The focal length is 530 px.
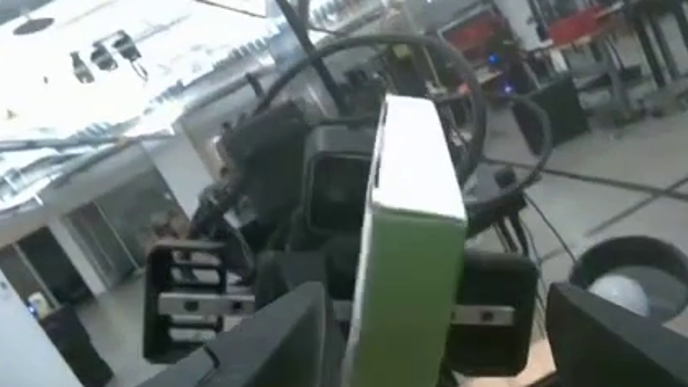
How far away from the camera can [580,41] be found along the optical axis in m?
4.04

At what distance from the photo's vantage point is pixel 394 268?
0.267ft

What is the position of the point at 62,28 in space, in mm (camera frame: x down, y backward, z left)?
(-1190, -4063, 2022)

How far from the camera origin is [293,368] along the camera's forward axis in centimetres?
8.3

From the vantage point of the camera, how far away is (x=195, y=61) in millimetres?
4391

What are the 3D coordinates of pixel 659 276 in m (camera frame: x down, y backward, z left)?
(0.075, -0.458, -0.286)

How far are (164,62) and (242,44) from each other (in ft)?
2.05

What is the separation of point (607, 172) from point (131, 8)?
3695mm

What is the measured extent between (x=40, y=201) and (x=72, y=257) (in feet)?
1.68

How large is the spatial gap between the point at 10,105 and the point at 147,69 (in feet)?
3.30

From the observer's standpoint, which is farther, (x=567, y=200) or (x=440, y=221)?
(x=567, y=200)

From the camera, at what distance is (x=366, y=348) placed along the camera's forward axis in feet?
0.28

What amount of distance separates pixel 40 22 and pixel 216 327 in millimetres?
4431

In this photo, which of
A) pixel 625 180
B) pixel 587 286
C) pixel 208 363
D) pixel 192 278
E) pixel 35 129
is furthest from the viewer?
pixel 35 129

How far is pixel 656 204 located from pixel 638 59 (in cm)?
151.5

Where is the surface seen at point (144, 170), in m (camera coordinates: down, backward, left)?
(-0.182, -4.520, 1.619)

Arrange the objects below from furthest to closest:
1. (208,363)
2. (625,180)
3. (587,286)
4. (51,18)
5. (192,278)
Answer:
(51,18) > (625,180) > (587,286) > (192,278) > (208,363)

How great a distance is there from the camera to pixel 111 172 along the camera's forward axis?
14.820 ft

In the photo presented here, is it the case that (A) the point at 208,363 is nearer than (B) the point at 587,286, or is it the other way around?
(A) the point at 208,363

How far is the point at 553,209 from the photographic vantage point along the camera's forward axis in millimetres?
3528

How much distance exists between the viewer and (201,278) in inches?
10.05

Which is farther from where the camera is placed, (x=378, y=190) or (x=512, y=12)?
(x=512, y=12)

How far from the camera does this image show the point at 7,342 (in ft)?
13.39
